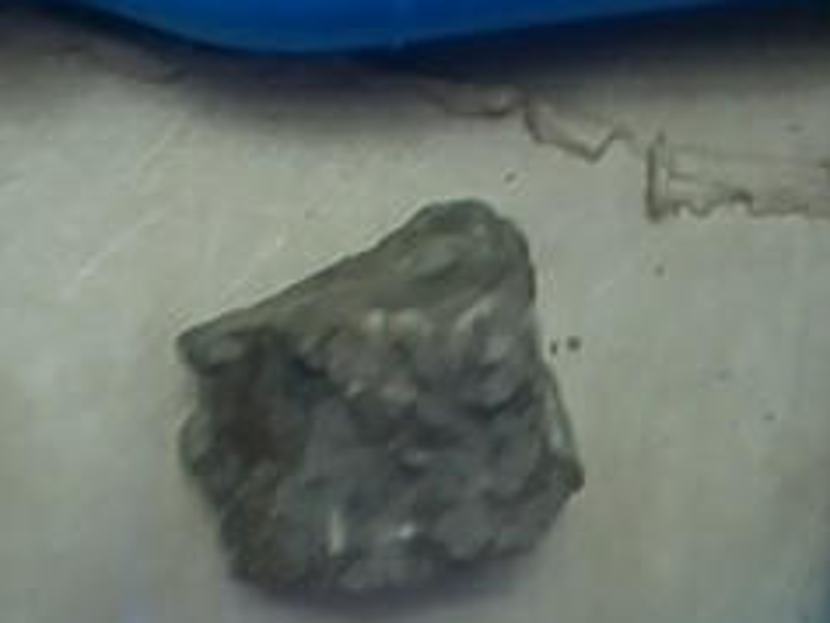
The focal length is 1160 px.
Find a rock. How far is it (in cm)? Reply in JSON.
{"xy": [379, 432], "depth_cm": 9.5}
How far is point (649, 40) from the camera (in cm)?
12.4
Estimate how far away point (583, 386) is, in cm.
12.1
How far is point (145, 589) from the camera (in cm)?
11.6
